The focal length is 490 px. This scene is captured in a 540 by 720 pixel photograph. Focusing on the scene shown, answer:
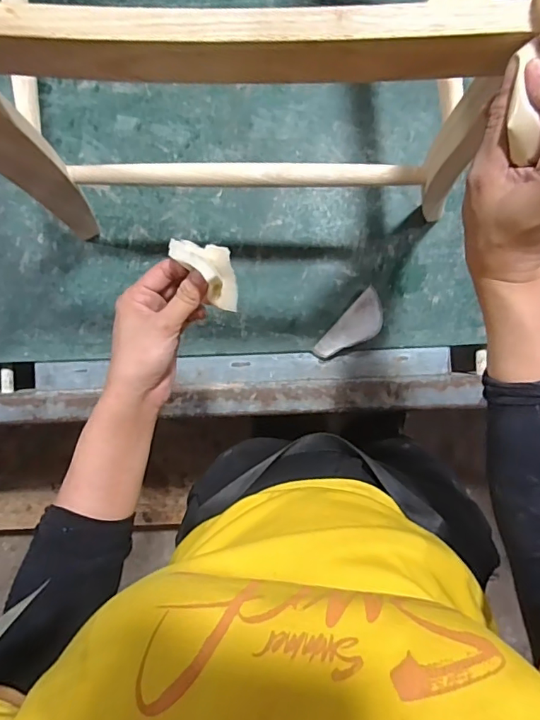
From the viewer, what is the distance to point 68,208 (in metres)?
0.580

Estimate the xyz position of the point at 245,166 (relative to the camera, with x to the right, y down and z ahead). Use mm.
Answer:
(-26, -208, 529)

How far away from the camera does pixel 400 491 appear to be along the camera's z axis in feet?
1.482

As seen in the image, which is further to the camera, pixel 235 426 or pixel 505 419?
pixel 235 426

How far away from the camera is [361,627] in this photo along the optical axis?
228 mm

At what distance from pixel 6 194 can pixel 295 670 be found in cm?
73.1

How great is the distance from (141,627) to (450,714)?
0.137 meters

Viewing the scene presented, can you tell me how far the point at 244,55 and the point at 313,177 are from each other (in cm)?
24.5

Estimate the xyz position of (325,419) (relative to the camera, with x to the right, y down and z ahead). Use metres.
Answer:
(0.153, 0.165, 1.355)

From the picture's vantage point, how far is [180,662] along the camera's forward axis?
0.216m

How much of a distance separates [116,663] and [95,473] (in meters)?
0.193

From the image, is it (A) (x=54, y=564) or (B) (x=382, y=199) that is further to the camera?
(B) (x=382, y=199)

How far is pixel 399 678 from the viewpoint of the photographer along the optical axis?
0.688 ft

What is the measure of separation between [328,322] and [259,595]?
0.482 metres

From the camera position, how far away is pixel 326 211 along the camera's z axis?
69.4 cm

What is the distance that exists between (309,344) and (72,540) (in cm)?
40.6

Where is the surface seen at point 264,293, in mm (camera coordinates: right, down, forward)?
(-8, -94, 698)

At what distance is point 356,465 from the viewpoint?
46.8cm

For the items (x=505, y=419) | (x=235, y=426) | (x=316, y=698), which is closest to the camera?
(x=316, y=698)

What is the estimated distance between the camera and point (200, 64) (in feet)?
0.988

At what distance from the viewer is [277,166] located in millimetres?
530

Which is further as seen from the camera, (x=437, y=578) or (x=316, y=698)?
(x=437, y=578)

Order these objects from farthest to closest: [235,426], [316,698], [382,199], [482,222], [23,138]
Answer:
[235,426], [382,199], [23,138], [482,222], [316,698]
